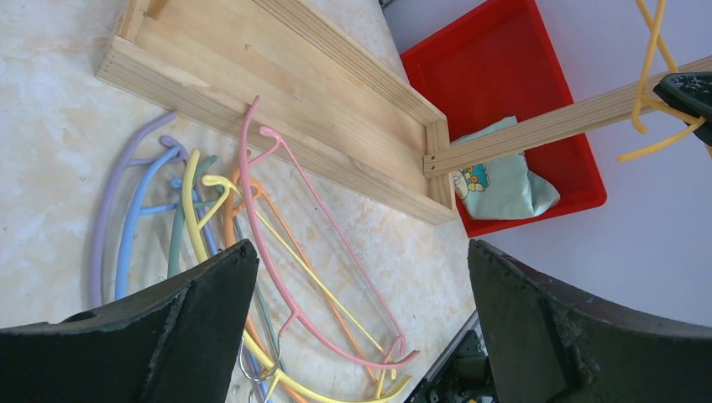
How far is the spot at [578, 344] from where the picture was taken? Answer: 2.9 in, roughly.
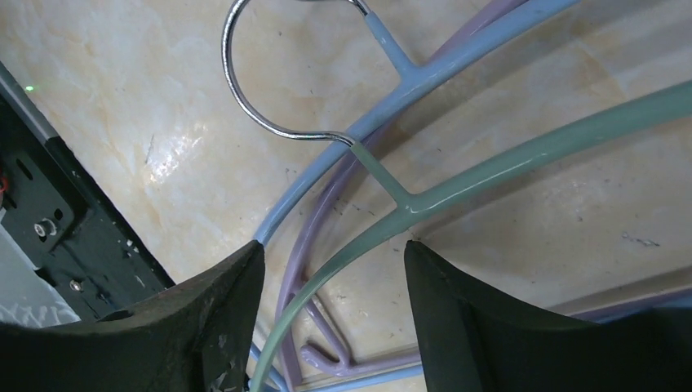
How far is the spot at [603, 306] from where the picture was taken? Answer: 5.2 in, roughly.
